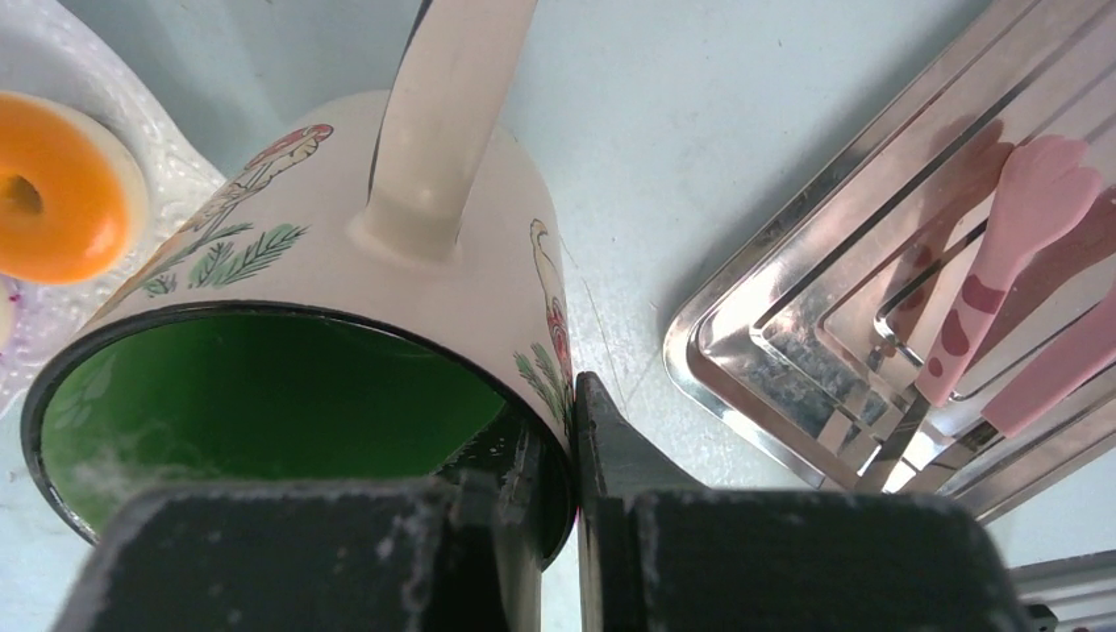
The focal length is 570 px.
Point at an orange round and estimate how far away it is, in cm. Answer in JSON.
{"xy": [63, 224], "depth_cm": 19.9}
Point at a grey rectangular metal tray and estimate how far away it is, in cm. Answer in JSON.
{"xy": [800, 336], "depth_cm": 28.3}
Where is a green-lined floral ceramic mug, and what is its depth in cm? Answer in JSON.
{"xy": [327, 310], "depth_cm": 8.3}
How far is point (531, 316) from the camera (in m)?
0.112
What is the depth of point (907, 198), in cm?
25.2
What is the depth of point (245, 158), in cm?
22.6
